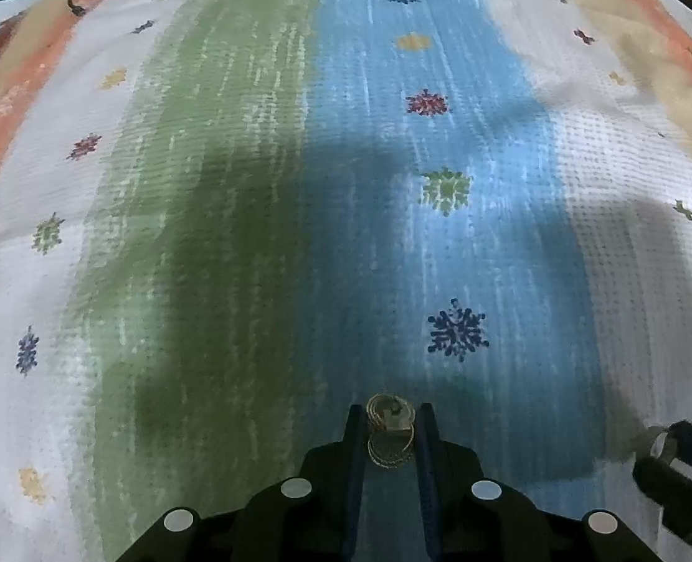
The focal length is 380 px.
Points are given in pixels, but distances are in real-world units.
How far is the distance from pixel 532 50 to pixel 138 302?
25.9cm

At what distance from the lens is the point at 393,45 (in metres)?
0.191

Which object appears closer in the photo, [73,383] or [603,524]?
[603,524]

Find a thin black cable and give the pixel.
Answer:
[78, 10]

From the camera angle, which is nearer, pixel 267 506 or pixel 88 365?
pixel 267 506

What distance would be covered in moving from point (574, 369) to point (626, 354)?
2.9 cm

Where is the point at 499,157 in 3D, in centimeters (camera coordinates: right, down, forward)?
(6.7, -5.8, 15.8)

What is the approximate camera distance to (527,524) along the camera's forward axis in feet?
0.189

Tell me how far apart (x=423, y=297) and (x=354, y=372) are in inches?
1.47

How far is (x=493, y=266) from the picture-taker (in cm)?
14.2

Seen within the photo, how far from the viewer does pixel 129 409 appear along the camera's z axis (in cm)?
12.2

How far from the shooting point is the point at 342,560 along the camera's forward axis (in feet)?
0.197

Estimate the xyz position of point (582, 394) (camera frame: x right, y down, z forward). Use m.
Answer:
(0.091, 0.043, 0.124)

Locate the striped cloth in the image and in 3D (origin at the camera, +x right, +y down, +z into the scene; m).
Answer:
(258, 163), at (-0.039, -0.052, 0.161)

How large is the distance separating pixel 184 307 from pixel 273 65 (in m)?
0.139

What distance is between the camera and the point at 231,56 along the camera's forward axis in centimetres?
19.1

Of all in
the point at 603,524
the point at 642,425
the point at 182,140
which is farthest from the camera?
the point at 182,140

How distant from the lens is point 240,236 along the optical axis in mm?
147

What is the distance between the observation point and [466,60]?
18.6 centimetres
